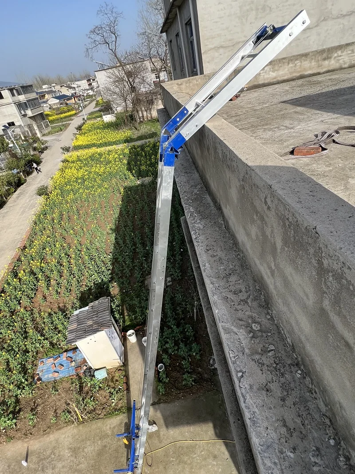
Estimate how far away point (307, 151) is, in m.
2.941
